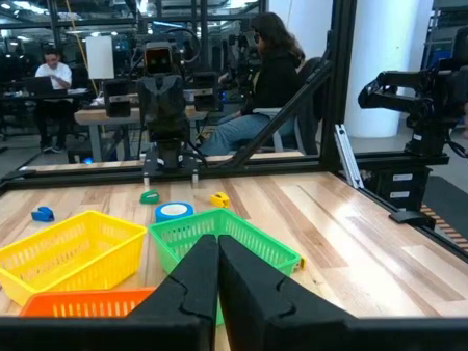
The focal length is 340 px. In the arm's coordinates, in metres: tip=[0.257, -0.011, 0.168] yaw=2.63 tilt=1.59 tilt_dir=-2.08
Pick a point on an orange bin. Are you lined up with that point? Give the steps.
Orange bin: at (96, 304)
Going straight down, the gripper lands: below the picture
Offset right in the picture ~ -0.098 m
Offset up in the picture ~ 0.149 m
Picture right, in the arm's axes = (cos(yaw), sin(yaw)) = (cos(2.63), sin(2.63)) = (-0.872, 0.490)
Picture up, in the arm's axes = (-sin(yaw), cos(yaw)) = (-0.490, -0.872)
Move = offset right * picture right + offset up * picture up = -0.098 * (-0.872, 0.490) + 0.149 * (-0.490, -0.872) = (0.012, -0.178) m
New position = tip + move = (0.257, -0.011) + (0.012, -0.178) = (0.269, -0.189) m
Distance to move = sqrt(0.012**2 + (-0.178)**2) = 0.178 m
Lined up (within 0.02 m)? 0.178 >= 0.02, so no
